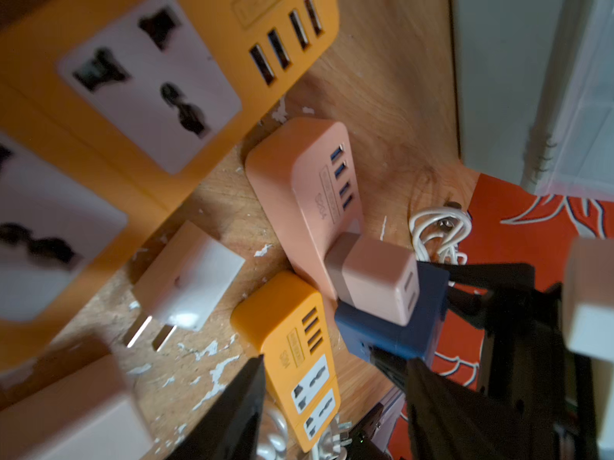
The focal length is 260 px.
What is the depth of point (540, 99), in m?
0.241
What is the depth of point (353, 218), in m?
0.162
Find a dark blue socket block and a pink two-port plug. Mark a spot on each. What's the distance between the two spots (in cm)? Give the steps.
Dark blue socket block: pixel (394, 331), depth ~ 14.6 cm
Pink two-port plug: pixel (374, 279), depth ~ 13.0 cm
Gap across the image ~ 3.4 cm
Depth gap = 14.6 - 13.0 = 1.6 cm
Total distance = sqrt(gap across the image**2 + depth gap**2) = sqrt(3.4**2 + 1.6**2) = 3.8 cm
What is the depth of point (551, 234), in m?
0.529
